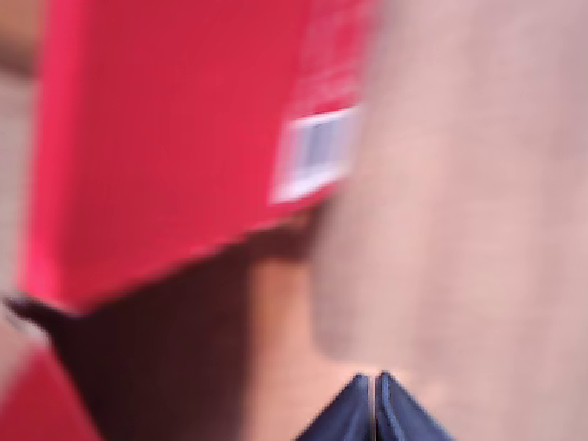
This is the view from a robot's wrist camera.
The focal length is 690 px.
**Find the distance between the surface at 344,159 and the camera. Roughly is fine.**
It's about 21 centimeters away.

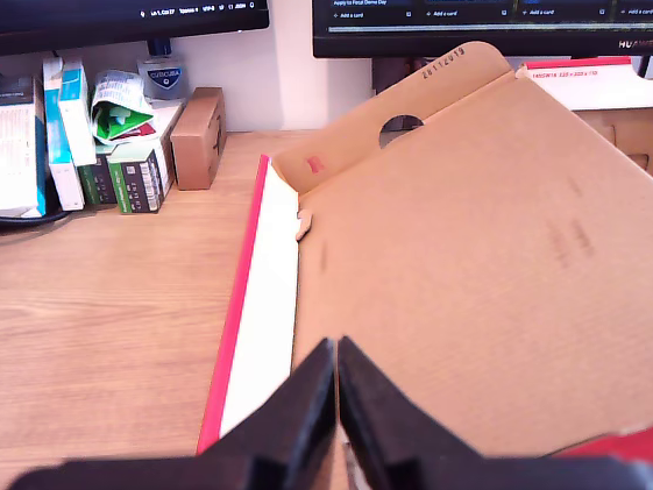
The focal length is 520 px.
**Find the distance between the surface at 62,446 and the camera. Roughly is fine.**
It's about 26 centimeters away.

